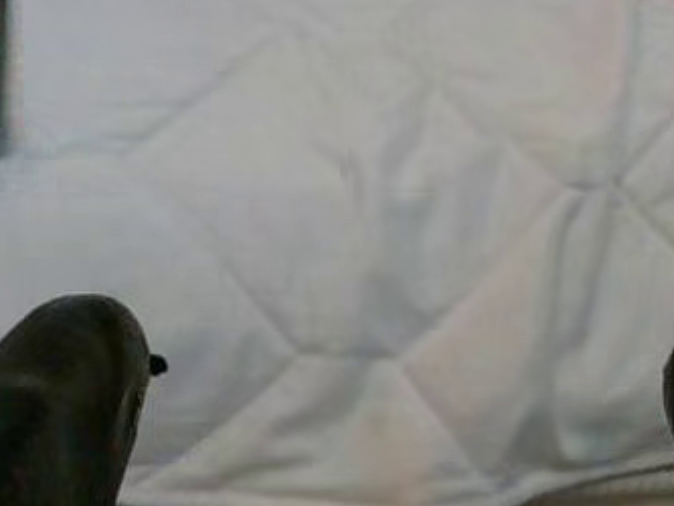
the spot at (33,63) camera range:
32.0 centimeters.
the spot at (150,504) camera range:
31.4 centimeters.
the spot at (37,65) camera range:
32.0 centimeters.
